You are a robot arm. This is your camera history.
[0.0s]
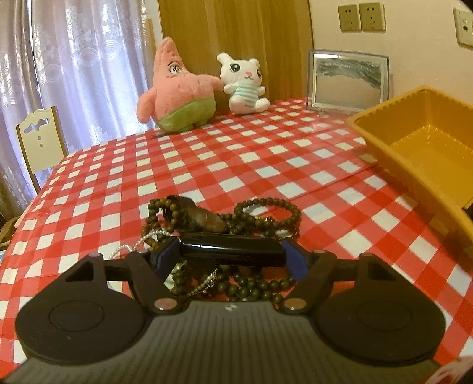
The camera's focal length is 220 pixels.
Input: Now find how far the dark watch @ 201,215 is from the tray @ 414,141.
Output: 0.369 metres
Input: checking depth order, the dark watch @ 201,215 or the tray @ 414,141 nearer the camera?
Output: The dark watch
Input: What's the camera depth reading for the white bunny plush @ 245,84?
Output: 0.529 metres
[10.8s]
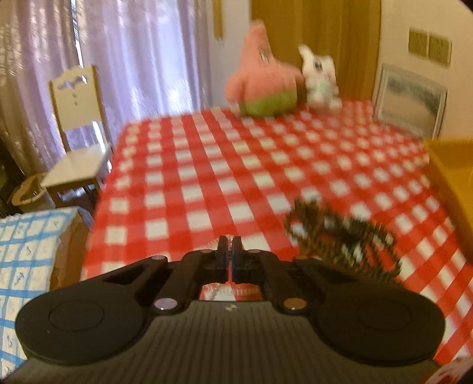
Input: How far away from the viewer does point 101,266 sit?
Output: 0.213 metres
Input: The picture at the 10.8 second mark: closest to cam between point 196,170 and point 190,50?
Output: Point 196,170
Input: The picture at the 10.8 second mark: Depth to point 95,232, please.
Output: 0.251 metres
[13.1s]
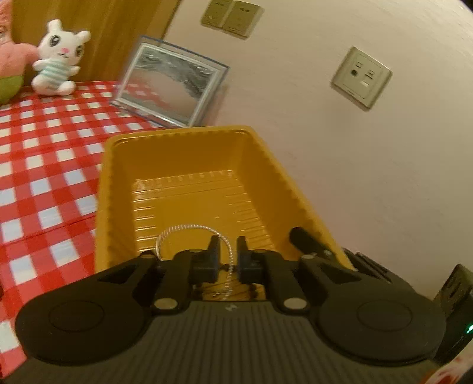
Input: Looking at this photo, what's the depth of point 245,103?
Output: 0.452 metres
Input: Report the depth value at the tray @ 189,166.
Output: 0.317 metres
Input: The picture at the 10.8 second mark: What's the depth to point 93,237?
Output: 0.245 metres
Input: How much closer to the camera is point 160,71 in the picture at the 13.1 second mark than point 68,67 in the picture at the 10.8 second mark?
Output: 0.535 metres
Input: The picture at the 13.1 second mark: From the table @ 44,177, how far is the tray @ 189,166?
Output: 0.217 metres
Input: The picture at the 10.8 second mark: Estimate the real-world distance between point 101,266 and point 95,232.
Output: 0.058 metres
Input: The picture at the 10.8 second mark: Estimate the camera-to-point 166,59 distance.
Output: 1.171 metres
